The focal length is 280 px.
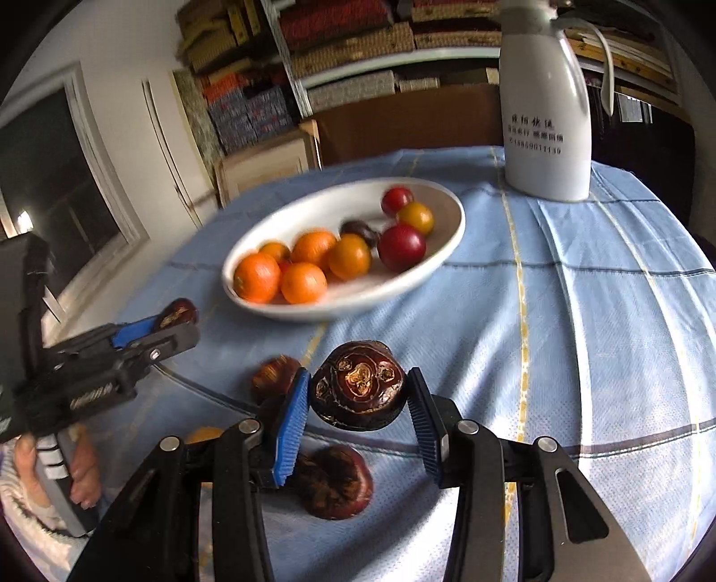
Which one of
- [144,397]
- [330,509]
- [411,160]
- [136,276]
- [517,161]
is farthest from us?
[136,276]

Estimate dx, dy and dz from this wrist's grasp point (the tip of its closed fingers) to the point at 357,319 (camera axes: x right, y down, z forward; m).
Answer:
(-0.003, -0.025, 0.090)

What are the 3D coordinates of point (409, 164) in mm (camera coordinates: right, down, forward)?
(97, -275, 485)

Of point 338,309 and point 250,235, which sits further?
point 250,235

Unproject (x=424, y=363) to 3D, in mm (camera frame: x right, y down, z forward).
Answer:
(42, 39, 176)

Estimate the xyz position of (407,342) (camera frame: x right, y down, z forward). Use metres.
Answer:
(0.033, 0.026, 0.192)

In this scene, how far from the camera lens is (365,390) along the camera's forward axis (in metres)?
0.10

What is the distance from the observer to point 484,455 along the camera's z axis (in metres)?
0.06

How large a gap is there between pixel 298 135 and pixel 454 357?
1231 mm

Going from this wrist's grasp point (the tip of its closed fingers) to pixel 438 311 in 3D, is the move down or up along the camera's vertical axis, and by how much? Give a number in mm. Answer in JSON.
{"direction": "up", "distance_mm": 32}

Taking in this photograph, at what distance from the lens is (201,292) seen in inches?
13.02

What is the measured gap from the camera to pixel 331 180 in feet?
1.71

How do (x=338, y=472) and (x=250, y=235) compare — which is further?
(x=250, y=235)

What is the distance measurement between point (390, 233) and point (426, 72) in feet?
3.75

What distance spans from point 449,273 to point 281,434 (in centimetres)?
20.0

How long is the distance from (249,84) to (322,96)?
523mm

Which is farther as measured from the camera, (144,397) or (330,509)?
(144,397)

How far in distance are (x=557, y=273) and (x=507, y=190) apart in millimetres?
192

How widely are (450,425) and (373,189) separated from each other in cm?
33.9

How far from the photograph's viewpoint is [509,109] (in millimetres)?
257

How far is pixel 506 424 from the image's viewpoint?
0.13 metres

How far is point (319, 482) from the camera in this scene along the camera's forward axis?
0.12m

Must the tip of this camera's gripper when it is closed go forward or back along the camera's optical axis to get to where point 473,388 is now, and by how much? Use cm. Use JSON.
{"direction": "forward", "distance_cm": 2.2}

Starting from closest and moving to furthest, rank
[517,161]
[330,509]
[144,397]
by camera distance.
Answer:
[330,509] < [144,397] < [517,161]

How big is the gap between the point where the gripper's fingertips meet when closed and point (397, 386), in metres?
0.03

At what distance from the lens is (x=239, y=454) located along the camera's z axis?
61mm

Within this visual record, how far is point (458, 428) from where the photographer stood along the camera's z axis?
73 mm
